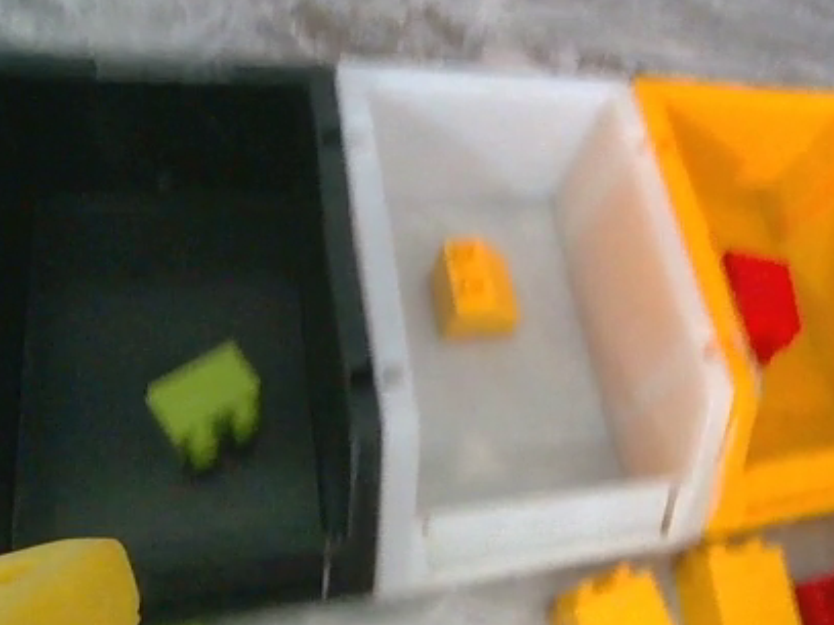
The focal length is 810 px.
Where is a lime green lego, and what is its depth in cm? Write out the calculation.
Pixel: (205, 404)
Opposite edges: (166, 434), (255, 375)
Apparent size = √((255 − 166)² + (434 − 375)²) = 107 px
Real size ≈ 3.3 cm
Distance = focal length × real size / apparent size = 810 × 3.3 / 107 = 25.0 cm
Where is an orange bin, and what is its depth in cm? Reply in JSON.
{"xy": [779, 175], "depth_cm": 41.0}
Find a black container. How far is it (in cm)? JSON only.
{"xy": [132, 216], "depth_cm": 32.2}
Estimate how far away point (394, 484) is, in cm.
24.0
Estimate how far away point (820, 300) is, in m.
0.392
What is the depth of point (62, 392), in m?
0.283
